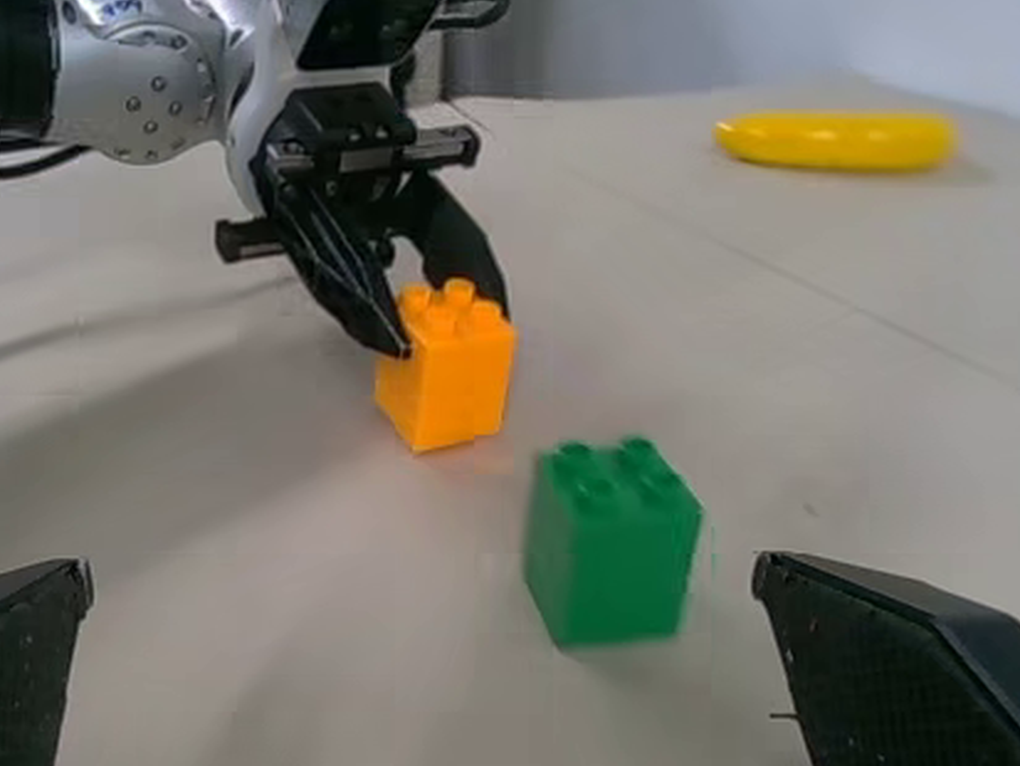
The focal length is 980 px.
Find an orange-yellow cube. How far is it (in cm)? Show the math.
Location: (440, 396)
Edge pixels: (432, 448), (456, 279)
Apparent size = √((456 − 432)² + (448 − 279)²) = 171 px
Real size ≈ 5.2 cm
Depth = focal length × real size / apparent size = 980 × 5.2 / 171 = 29.8 cm
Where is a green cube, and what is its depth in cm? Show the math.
Location: (611, 515)
Edge pixels: (612, 448), (612, 643)
Apparent size = 643 − 448 = 195 px
Real size ≈ 4.7 cm
Depth = focal length × real size / apparent size = 980 × 4.7 / 195 = 23.6 cm
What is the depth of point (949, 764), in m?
0.071
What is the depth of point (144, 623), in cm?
24.4
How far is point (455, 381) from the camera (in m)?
0.296
